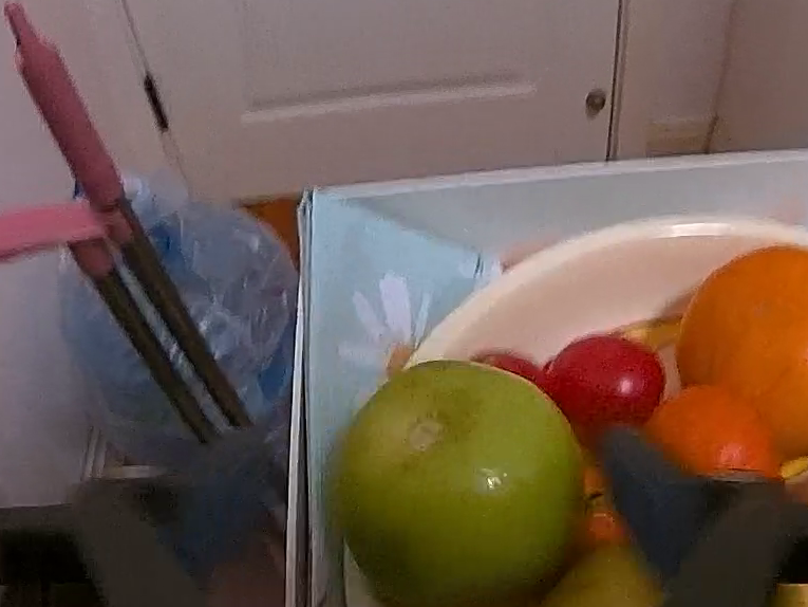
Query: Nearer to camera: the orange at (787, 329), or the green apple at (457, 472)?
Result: That's the green apple.
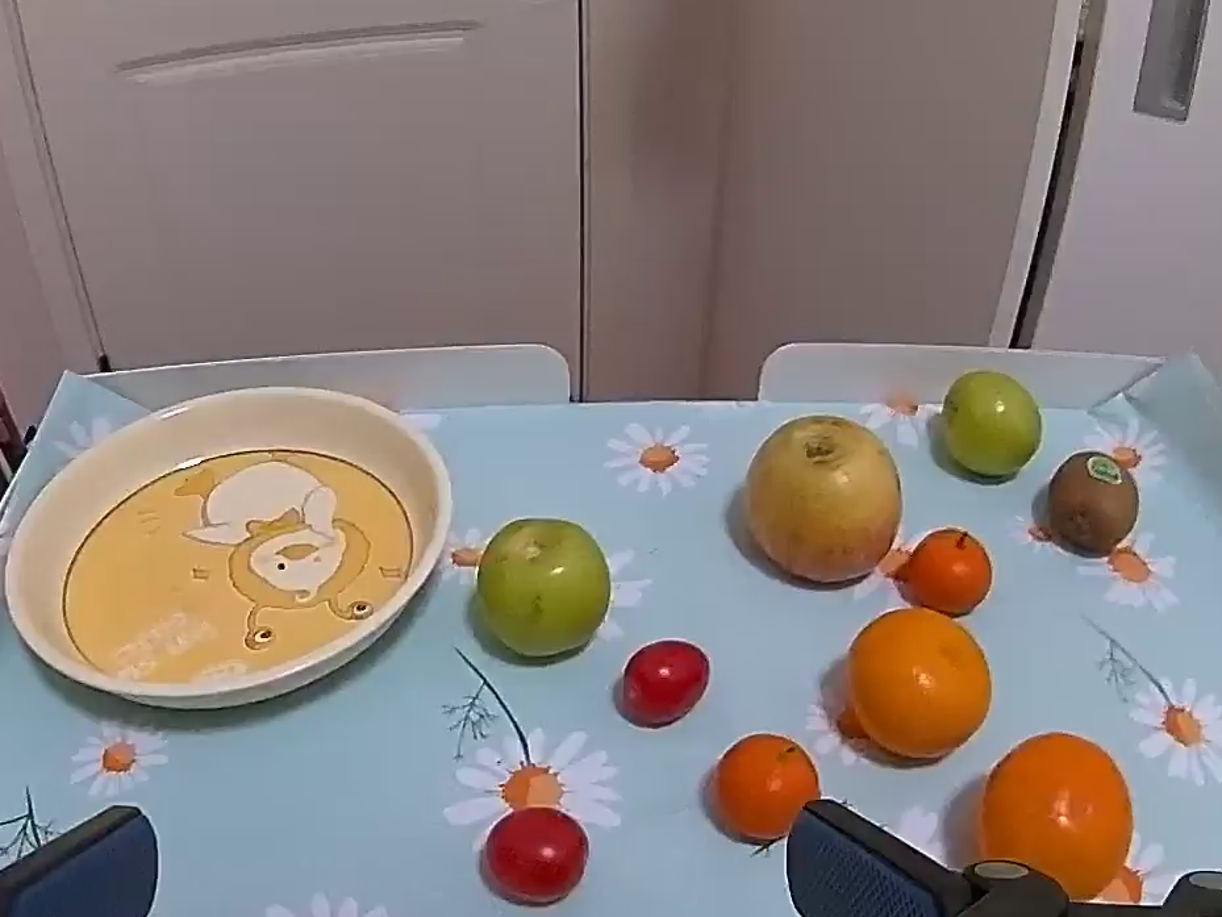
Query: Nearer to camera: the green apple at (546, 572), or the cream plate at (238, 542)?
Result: That's the green apple.
